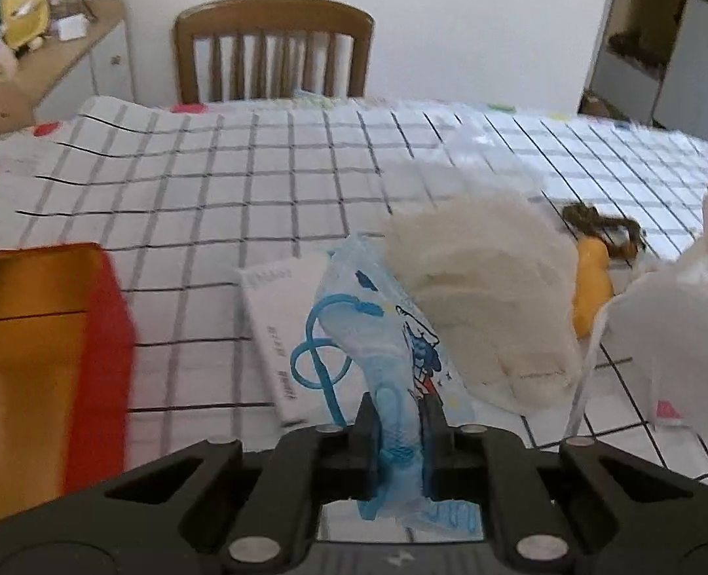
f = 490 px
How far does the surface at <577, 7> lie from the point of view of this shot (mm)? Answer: Approximately 1129 mm.
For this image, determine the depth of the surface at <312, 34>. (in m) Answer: Approximately 1.010 m.
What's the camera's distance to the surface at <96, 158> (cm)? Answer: Approximately 42.9 cm.
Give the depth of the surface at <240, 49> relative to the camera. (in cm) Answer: Approximately 103.6 cm.
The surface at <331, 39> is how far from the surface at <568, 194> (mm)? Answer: Approximately 774 mm.
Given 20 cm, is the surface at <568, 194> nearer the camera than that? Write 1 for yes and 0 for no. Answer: 0
